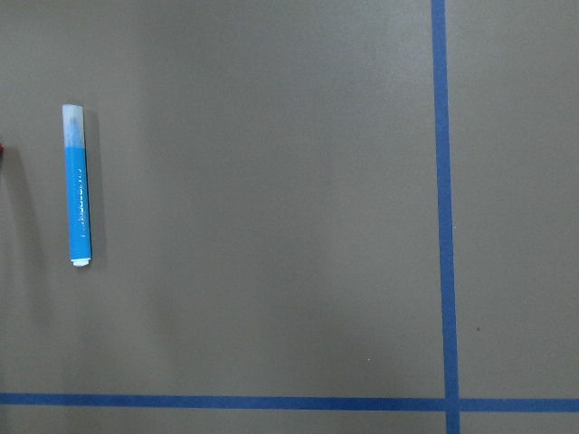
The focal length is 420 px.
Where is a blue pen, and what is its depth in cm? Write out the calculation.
Position in the image: (75, 154)
Endpoints: (73, 105), (81, 266)
Span in pixels = √((81 - 73)² + (266 - 105)²) = 161 px
Physical span ≈ 13.3 cm
Distance from the camera = focal length × physical span / span in pixels = 420 × 13.3 / 161 = 34.7 cm
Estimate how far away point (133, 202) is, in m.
0.349
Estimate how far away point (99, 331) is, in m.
0.351
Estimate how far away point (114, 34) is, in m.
0.354
